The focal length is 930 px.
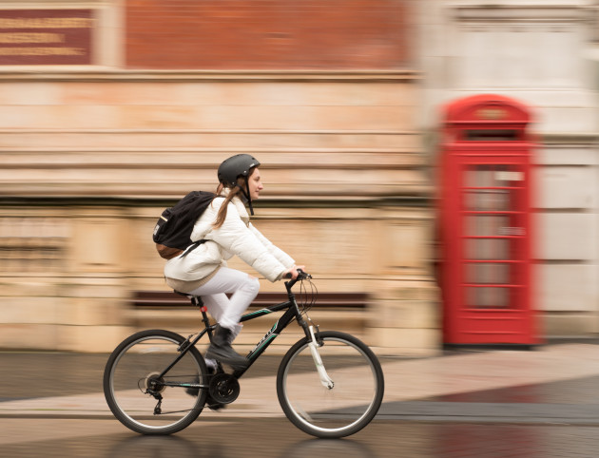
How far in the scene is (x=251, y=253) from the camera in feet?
17.6

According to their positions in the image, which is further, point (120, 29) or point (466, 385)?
point (120, 29)

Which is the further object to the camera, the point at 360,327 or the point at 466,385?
the point at 360,327

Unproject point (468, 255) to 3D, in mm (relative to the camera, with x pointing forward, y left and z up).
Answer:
(8891, -1614, -250)

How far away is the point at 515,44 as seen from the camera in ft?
33.2

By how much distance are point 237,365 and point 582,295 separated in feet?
18.7

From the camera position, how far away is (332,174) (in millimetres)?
9016

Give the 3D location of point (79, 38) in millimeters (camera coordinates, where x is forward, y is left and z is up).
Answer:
(9328, 2208, 1913)

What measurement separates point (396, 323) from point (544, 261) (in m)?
2.38

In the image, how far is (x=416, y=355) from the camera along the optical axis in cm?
856

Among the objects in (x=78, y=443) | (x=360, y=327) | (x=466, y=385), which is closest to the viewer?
(x=78, y=443)

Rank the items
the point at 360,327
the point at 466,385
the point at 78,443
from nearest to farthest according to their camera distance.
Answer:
the point at 78,443, the point at 466,385, the point at 360,327

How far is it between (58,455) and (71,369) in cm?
286

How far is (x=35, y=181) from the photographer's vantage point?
9102mm

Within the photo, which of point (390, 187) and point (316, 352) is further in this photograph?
point (390, 187)

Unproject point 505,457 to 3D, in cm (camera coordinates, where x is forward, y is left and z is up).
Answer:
(504, -111, -124)

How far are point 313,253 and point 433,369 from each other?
176 cm

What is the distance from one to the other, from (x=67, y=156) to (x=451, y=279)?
12.9 feet

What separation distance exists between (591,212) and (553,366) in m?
2.53

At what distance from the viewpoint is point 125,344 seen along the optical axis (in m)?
5.58

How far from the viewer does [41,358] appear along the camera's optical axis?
27.6ft

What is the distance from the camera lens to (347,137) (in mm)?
9156

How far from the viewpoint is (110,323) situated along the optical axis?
8.62 m
